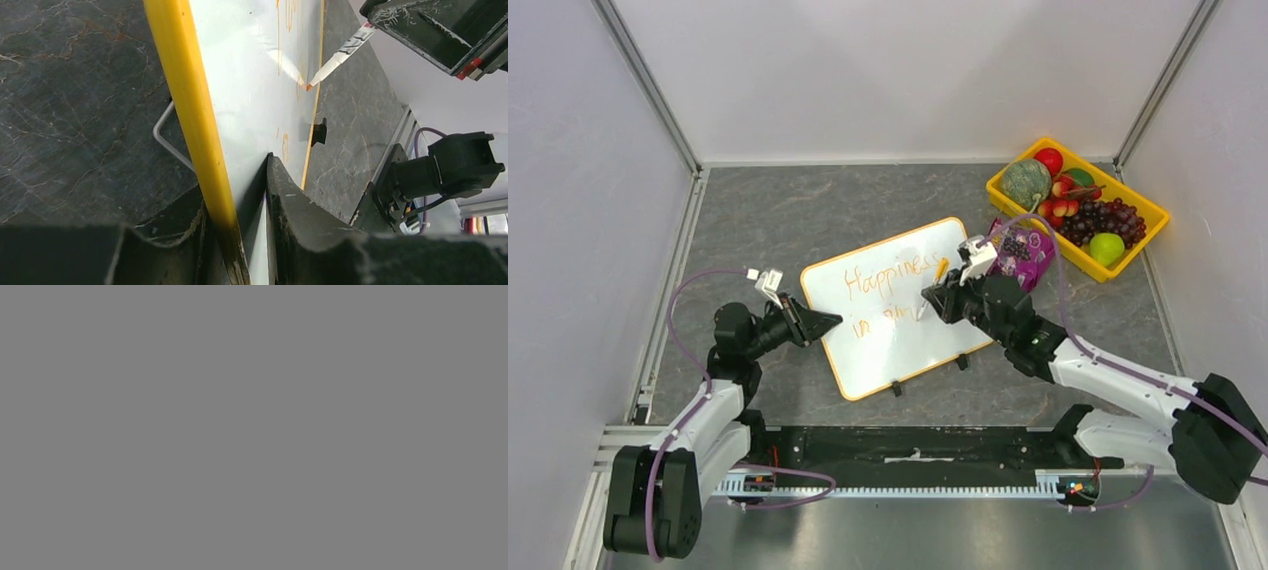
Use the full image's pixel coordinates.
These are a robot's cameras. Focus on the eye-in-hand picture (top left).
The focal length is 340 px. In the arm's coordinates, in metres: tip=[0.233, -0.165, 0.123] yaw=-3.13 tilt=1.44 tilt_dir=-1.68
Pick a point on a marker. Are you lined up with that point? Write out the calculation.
Marker: pixel (354, 43)
Where the gripper would land if lowered straight down: (243, 165)
Error right in the picture ≈ 0.098 m
Error up in the picture ≈ 0.122 m
Picture right, in the arm's axes = (cos(yaw), sin(yaw)) = (cos(-3.13), sin(-3.13)) = (-1.000, -0.012)
Picture up, in the arm's axes = (-sin(yaw), cos(yaw)) = (0.012, -1.000)
Move = error right · picture right + error up · picture up = 0.098 · (-1.000, -0.012) + 0.122 · (0.012, -1.000) = (-0.097, -0.123) m
Target = tip + move = (0.233, -0.165) + (-0.097, -0.123) = (0.136, -0.288) m
Distance to move = √((-0.097)² + (-0.123)²) = 0.157 m
Lined up (within 0.02 m)? 0.157 ≥ 0.02, so no
